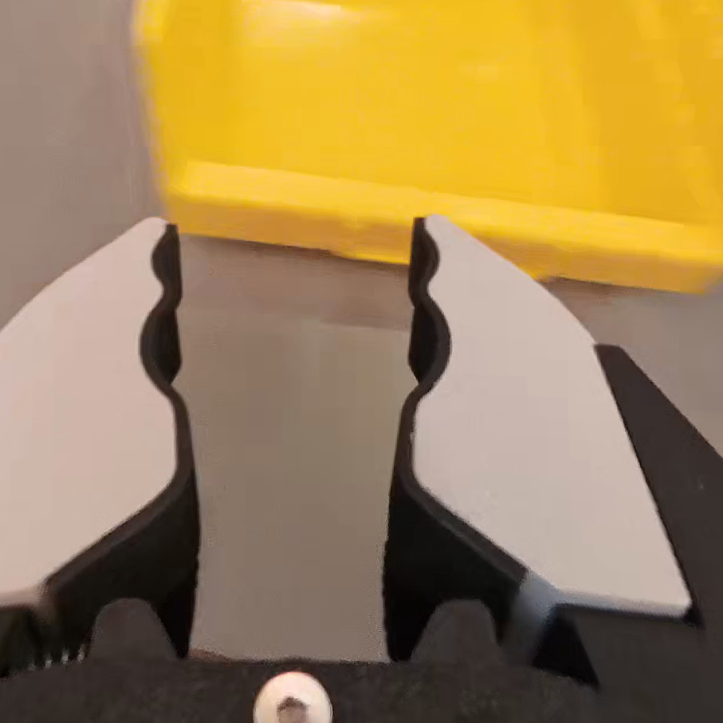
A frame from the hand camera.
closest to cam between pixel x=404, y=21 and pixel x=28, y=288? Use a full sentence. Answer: Checking pixel x=404, y=21 against pixel x=28, y=288, the one with less depth is pixel x=28, y=288.
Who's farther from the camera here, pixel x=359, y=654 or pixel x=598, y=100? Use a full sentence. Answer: In this photo, of pixel x=359, y=654 and pixel x=598, y=100, the more distant one is pixel x=598, y=100.
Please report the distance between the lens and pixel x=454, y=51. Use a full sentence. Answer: From the lens, pixel x=454, y=51 is about 31.7 centimeters away.
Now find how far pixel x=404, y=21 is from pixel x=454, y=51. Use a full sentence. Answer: The segment joining pixel x=454, y=51 and pixel x=404, y=21 has a length of 3.1 centimeters.
